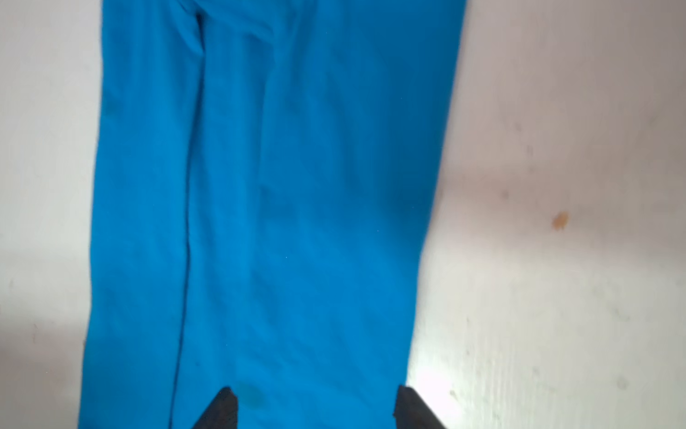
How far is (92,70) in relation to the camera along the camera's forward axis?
23.3cm

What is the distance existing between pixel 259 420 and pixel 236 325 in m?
0.062

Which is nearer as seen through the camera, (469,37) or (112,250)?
(469,37)

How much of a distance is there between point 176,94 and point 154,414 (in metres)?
0.229

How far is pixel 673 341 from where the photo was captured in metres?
0.153

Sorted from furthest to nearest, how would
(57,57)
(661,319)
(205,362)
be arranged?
(57,57) → (205,362) → (661,319)

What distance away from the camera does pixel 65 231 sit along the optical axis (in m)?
0.246

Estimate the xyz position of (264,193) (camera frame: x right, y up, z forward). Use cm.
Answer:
(-5.1, 1.2, 19.2)

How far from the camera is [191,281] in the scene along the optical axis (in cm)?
21.0

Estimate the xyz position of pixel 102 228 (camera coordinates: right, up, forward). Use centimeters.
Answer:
(-19.3, -1.1, 22.9)

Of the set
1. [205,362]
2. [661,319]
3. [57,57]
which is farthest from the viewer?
[57,57]

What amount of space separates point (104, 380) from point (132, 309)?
0.241 feet

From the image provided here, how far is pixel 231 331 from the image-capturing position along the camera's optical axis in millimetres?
202

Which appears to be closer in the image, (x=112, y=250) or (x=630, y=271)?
(x=630, y=271)

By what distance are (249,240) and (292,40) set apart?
11.4 cm

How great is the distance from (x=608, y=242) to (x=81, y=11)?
0.379 m

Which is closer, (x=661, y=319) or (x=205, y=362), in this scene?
(x=661, y=319)

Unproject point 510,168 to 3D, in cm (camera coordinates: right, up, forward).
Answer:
(8.4, 2.1, 16.7)

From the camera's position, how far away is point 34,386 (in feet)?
0.869

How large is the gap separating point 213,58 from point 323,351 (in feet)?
0.609

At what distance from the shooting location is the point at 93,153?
235mm

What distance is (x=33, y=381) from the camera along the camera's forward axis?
26.5 cm

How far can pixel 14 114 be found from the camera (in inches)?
10.16
